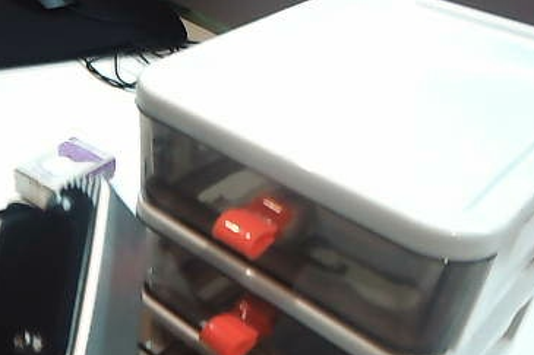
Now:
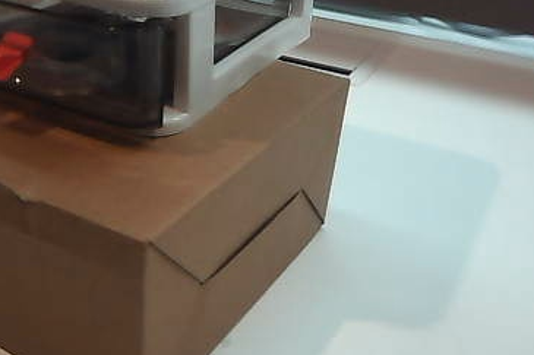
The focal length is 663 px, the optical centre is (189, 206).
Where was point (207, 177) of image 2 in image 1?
out of view
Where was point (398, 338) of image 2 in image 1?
out of view
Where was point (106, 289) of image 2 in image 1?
out of view
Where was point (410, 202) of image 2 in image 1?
out of view
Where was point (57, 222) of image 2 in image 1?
out of view
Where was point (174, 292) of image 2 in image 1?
out of view
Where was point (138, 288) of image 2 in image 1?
out of view
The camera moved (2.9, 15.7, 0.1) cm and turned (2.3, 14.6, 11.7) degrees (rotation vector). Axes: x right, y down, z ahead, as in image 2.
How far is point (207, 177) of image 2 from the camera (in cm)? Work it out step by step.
Same point in image 1: out of view, so can't triangulate
Depth ~ 24.7 cm
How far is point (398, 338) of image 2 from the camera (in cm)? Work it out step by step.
Same point in image 1: out of view, so can't triangulate
Depth ~ 30.8 cm
